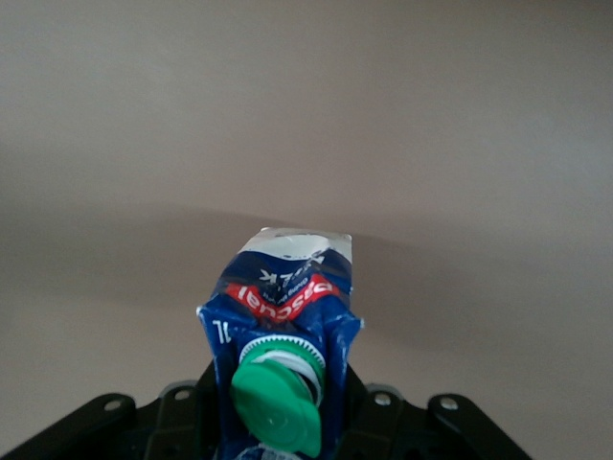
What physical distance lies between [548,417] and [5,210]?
2.049ft

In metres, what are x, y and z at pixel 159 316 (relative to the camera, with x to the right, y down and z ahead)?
(-0.158, 0.090, 0.389)

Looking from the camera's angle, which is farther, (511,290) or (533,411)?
(533,411)

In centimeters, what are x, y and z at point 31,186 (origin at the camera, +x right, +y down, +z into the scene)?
(-27.1, -4.4, 35.8)

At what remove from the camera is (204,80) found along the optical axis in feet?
1.111

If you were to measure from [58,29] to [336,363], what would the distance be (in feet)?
1.252

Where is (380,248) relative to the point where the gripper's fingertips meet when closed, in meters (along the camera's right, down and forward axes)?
(0.083, -0.042, 0.212)

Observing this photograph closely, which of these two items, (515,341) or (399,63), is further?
(515,341)

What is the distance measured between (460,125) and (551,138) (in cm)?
9.1

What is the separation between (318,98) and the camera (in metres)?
0.343

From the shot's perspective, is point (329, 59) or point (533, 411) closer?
point (329, 59)

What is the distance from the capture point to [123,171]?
35.6cm

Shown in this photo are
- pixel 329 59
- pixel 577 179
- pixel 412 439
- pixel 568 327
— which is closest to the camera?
pixel 412 439

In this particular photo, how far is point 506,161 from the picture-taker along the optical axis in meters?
0.358

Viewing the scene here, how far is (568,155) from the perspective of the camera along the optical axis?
357 millimetres

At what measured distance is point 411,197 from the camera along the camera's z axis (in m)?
0.364

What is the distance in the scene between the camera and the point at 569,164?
359mm

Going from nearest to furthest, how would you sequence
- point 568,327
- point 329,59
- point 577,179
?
point 329,59, point 577,179, point 568,327

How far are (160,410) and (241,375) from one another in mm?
26

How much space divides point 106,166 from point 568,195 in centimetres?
45.4

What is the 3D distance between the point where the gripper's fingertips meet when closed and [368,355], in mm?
261

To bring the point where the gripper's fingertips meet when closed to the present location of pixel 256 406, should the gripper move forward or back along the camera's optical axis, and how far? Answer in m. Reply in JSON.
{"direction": "back", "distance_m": 0.047}

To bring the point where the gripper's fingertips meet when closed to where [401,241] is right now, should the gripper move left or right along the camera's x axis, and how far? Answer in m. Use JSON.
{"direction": "right", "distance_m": 0.104}

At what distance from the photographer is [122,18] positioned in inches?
12.84

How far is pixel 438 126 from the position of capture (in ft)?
1.147

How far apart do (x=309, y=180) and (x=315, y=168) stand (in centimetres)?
1.3

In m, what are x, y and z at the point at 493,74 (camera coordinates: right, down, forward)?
(0.171, -0.145, 0.340)
